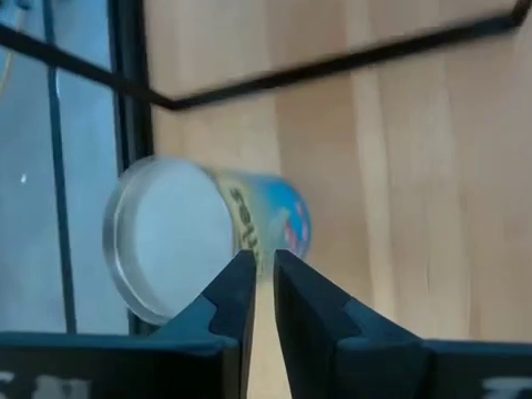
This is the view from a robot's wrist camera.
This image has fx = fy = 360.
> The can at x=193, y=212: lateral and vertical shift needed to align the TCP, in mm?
Left 25 millimeters, then up 3 millimeters.
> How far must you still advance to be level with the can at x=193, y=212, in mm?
~38 millimeters.
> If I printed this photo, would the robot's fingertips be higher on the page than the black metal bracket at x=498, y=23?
No.
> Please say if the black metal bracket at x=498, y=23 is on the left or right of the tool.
Right.
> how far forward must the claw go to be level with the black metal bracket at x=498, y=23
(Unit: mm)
~93 millimeters.
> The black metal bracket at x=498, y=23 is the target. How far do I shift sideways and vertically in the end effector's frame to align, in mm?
Right 118 millimeters, then up 78 millimeters.
